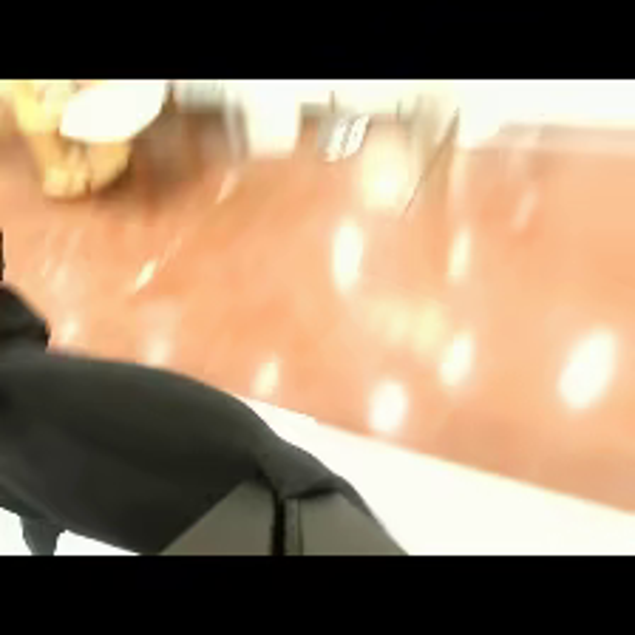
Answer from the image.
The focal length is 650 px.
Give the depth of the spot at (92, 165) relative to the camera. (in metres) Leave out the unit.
1.58
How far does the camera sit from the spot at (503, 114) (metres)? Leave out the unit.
1.51
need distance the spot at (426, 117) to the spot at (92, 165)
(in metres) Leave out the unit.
0.82
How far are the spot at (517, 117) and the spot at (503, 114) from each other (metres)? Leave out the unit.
0.03
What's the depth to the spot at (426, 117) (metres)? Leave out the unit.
1.57
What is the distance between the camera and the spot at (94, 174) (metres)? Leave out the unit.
1.59
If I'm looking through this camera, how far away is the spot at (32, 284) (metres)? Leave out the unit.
1.46
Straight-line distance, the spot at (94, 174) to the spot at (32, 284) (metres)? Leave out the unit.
0.33
